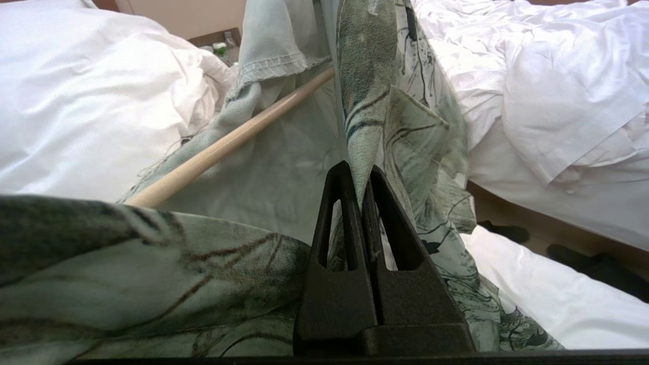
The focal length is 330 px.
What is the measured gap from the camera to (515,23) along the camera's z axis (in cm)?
113.4

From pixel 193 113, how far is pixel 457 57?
0.82 metres

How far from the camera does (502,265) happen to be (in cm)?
36.6

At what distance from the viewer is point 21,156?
0.60 metres

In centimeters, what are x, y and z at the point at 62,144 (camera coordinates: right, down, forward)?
(-50.3, -8.1, 62.4)

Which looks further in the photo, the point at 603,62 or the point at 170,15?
the point at 170,15

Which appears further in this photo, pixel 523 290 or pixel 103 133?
pixel 103 133

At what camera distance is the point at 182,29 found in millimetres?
1551

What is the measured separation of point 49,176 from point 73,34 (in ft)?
1.19

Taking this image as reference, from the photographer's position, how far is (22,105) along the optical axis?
60.5cm

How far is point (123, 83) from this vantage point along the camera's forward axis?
73.6cm

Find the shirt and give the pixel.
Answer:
(370, 75)

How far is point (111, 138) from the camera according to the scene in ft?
2.23

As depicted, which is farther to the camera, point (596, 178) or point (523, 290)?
point (596, 178)

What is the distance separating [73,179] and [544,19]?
55.14 inches

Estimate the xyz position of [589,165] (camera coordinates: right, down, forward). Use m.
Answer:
(0.587, -0.047, 0.728)

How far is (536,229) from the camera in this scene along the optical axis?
115.7cm

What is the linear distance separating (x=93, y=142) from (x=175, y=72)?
315 millimetres
